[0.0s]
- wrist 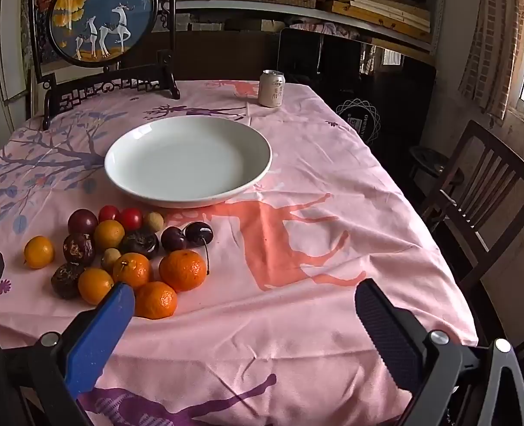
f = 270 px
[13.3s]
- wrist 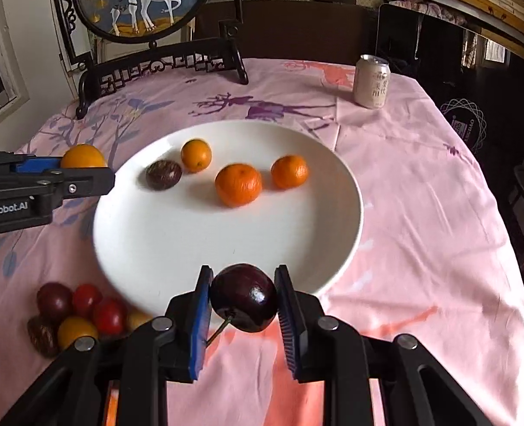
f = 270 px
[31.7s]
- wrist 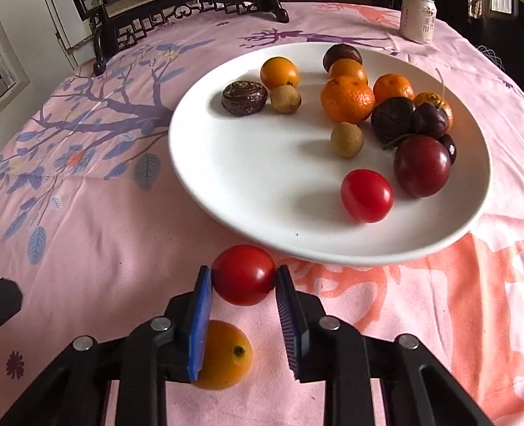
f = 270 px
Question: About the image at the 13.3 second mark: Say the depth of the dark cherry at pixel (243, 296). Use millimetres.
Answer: 101 millimetres

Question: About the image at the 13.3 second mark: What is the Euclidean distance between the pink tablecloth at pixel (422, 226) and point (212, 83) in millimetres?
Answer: 472 millimetres

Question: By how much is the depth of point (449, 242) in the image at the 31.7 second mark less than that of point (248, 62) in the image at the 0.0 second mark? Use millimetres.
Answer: 1087 millimetres

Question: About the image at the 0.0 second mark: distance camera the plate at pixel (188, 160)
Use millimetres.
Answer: 404 millimetres

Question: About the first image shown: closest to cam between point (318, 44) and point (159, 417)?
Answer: point (159, 417)

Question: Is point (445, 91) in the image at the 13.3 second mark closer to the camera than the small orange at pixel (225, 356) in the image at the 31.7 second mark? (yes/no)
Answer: no

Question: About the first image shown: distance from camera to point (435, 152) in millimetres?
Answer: 1315 millimetres

